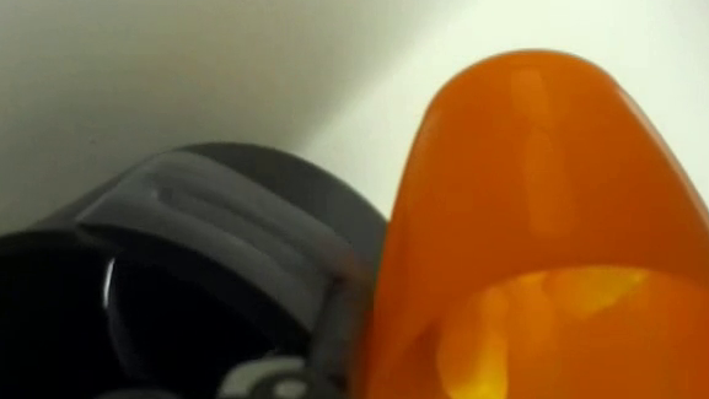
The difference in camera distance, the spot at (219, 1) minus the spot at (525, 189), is 92 mm.
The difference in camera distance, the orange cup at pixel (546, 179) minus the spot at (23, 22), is -79 mm.
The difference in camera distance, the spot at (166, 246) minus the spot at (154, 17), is -78 mm.
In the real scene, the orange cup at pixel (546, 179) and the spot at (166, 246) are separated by 67 mm, point to point.
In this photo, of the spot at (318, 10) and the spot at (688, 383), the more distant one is the spot at (318, 10).
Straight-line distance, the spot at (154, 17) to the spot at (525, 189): 129 mm.
